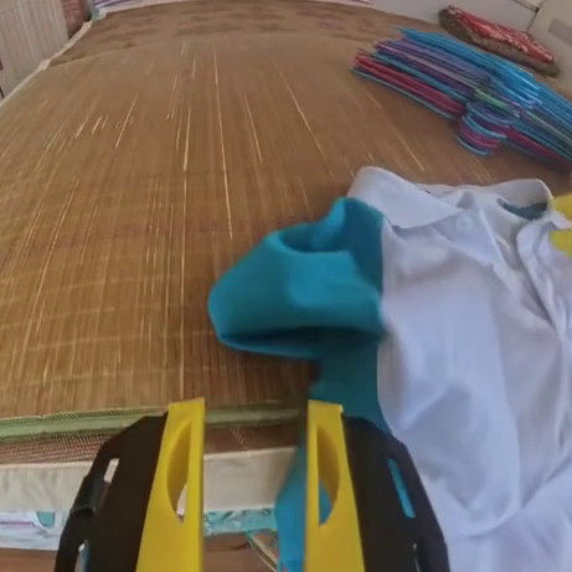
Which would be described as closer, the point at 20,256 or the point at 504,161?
the point at 20,256

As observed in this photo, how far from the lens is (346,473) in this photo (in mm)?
79

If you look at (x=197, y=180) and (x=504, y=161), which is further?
(x=504, y=161)

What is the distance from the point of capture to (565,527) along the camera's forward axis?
173 millimetres

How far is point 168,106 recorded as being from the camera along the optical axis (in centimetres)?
52.7

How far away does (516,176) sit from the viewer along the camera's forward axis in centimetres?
50.9

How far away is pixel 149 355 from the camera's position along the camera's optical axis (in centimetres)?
23.7

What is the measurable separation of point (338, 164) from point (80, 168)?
12.48 inches

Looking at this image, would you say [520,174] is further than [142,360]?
Yes

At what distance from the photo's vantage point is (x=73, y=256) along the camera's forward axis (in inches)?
11.72

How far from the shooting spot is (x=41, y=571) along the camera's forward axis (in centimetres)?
47.9

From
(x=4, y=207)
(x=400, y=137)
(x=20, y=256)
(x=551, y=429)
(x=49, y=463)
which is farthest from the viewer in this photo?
(x=400, y=137)

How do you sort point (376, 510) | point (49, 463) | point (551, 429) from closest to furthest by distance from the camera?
point (376, 510) → point (49, 463) → point (551, 429)

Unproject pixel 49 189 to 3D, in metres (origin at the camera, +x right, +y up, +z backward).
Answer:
(-0.281, 0.138, -0.376)

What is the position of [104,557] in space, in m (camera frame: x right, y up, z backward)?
(-0.039, -0.054, -0.051)

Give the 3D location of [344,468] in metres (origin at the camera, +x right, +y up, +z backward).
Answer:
(0.016, -0.046, -0.081)

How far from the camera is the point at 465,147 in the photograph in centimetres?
52.2

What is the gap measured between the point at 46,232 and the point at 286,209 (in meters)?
0.248

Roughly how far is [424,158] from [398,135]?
0.062 m

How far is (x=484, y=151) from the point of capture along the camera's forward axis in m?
0.516

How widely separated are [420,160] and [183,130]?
0.317 meters

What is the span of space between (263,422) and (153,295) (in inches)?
5.37

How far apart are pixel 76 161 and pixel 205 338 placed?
34.2cm
